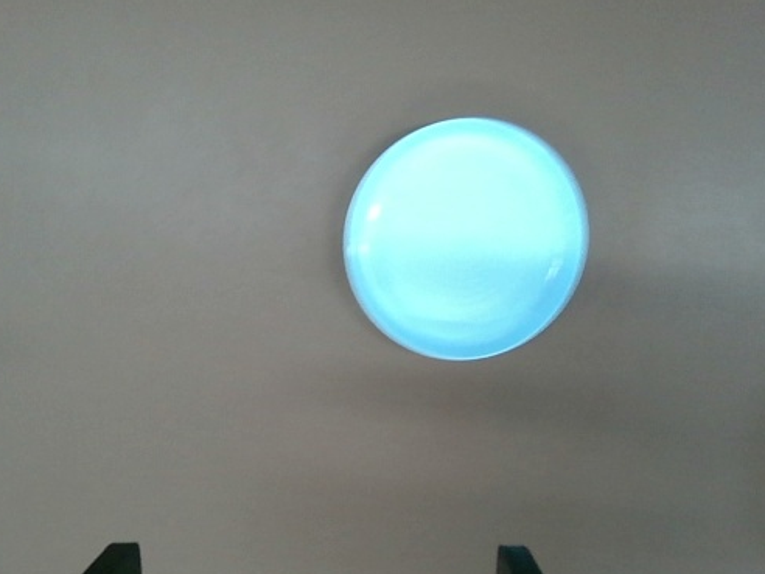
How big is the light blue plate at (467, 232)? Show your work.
Actual size ≈ 19.0 cm
Edge pixels: (344, 239), (586, 239)
Size in pixels = 586 - 344 = 242 px
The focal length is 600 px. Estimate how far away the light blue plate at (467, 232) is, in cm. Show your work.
Distance from the camera = focal length * actual size / size in pixels = 600 * 19.0 / 242 = 47.1 cm
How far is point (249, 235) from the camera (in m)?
0.49
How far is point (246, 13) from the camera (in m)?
0.45
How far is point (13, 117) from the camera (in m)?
0.47
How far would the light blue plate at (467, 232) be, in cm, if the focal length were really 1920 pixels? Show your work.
Distance from the camera = focal length * actual size / size in pixels = 1920 * 19.0 / 242 = 150.7 cm
